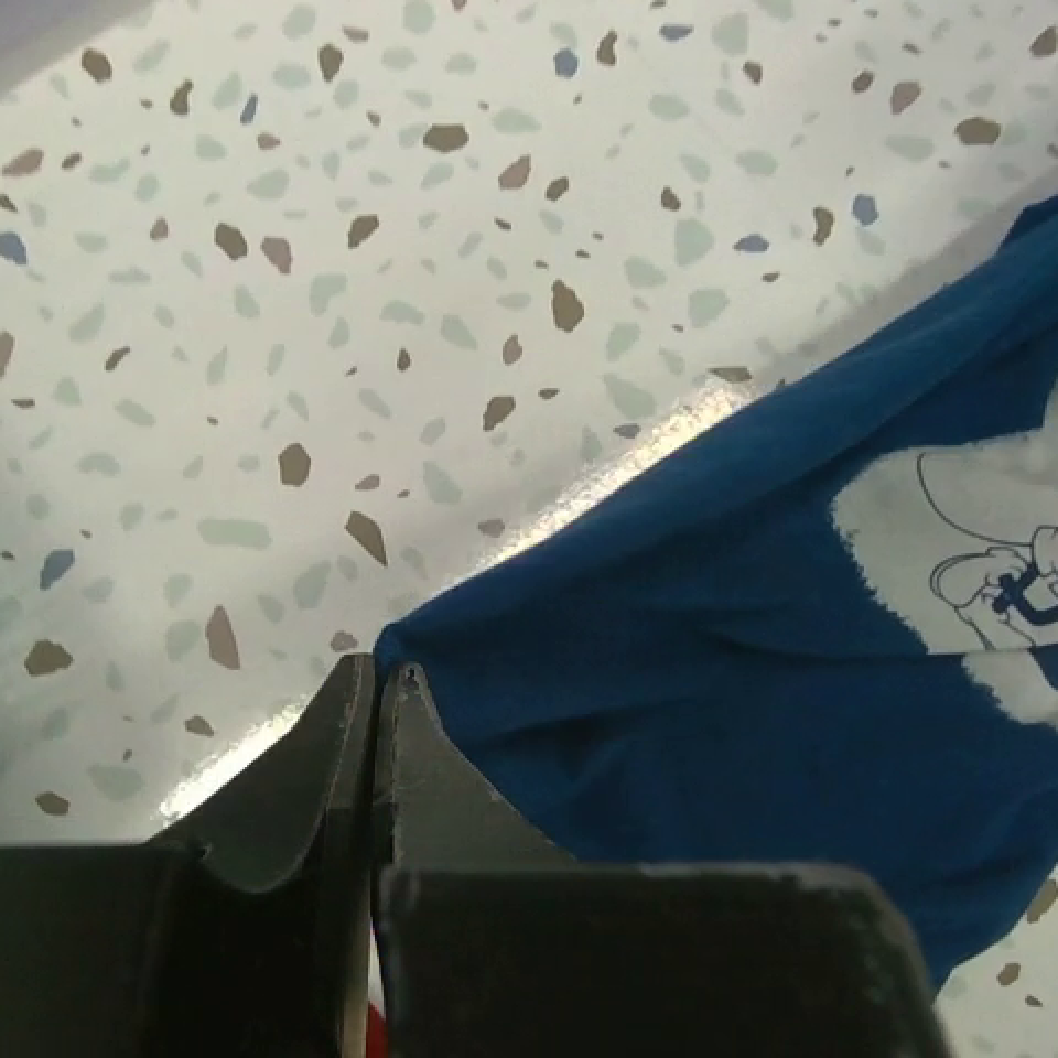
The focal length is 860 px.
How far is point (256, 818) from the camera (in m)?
0.08
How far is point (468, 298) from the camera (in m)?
0.39
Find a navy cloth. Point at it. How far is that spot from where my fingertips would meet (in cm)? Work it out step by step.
Where the fingertips would meet: at (381, 678), depth ≈ 14.8 cm
Navy cloth: at (827, 640), depth ≈ 34.0 cm
Forward = object depth − fingertip depth = 34.0 − 14.8 = 19.2 cm
Right of the fingertips ≈ 16.7 cm
Down from the fingertips ≈ 1.7 cm
Total distance = √(forward² + right² + down²) = √(19.2² + 16.7² + 1.7²) = 25.5 cm
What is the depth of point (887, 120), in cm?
40.5
